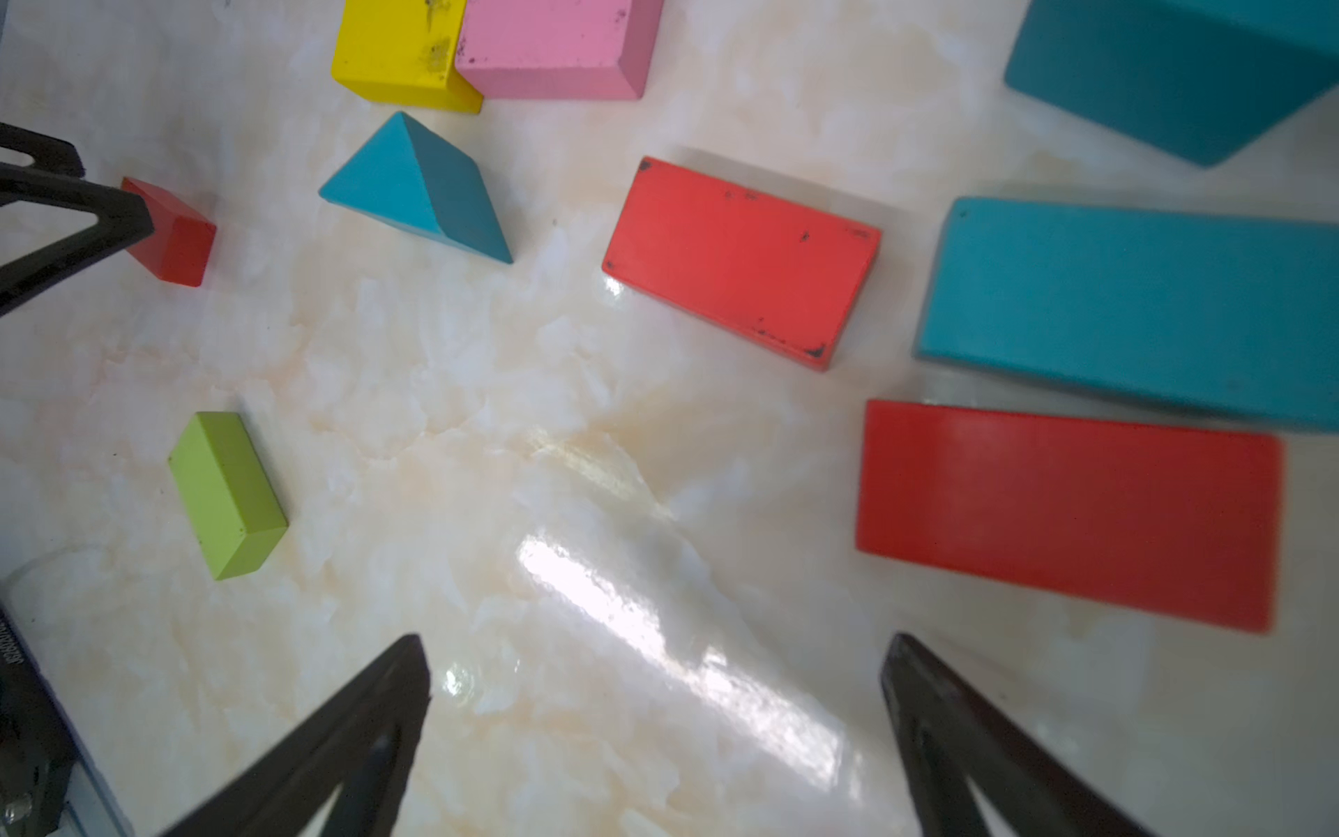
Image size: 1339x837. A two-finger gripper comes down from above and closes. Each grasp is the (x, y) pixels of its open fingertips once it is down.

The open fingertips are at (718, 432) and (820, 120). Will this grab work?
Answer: Yes

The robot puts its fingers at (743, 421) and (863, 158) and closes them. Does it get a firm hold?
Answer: Yes

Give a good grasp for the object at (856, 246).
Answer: [[694, 369], [781, 163]]

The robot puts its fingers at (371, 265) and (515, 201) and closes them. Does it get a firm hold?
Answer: Yes

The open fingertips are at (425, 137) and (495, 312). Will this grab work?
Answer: Yes

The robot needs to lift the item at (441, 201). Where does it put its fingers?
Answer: [[423, 280], [477, 116]]

